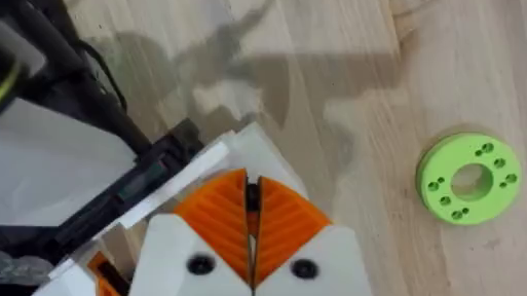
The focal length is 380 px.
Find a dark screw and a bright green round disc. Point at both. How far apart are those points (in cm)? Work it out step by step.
Dark screw: at (304, 266), depth ≈ 13.4 cm
Bright green round disc: at (471, 204), depth ≈ 35.7 cm
Offset in the image plane ≈ 19.4 cm
Depth offset = 35.7 − 13.4 = 22.3 cm
Total distance = √(offset in the image plane² + depth offset²) = √(19.4² + 22.3²) = 29.6 cm
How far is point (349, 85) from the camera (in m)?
0.360
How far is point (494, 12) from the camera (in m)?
0.336
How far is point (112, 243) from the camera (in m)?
0.419
